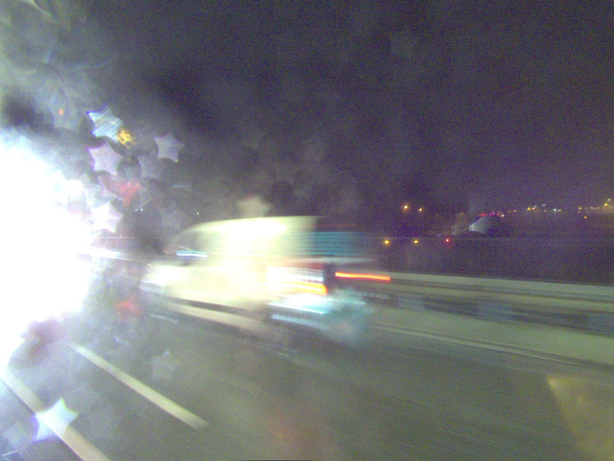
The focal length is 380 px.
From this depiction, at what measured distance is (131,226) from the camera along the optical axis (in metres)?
46.1

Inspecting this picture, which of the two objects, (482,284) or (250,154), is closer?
(250,154)

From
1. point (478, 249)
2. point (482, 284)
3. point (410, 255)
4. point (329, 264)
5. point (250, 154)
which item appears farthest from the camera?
point (478, 249)

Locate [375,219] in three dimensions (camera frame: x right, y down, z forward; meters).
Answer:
(0.77, -0.12, 4.42)

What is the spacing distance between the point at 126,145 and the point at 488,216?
69.7m

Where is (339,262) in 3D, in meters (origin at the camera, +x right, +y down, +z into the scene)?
(0.33, 0.33, 4.03)

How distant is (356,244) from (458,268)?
298 centimetres

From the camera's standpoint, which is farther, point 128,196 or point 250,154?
point 128,196

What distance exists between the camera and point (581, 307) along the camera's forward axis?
5.24 m

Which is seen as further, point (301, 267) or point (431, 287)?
point (431, 287)

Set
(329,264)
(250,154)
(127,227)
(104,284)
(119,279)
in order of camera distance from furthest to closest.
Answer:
(127,227) > (119,279) > (104,284) > (250,154) > (329,264)

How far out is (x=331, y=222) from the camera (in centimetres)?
421

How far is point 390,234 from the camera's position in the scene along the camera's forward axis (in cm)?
469

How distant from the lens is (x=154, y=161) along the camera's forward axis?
71559 mm

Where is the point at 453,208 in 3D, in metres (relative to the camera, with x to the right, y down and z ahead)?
(20.85, -3.08, 56.20)

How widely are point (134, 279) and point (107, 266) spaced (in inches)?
213

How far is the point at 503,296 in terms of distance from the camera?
5.52 m

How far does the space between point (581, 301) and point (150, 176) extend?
78.1 m

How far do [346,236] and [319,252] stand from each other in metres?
0.34

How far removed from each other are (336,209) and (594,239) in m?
5.65

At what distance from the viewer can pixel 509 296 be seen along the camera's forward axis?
17.9 feet

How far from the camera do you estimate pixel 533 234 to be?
812 cm

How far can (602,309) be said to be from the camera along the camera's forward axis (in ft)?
16.2
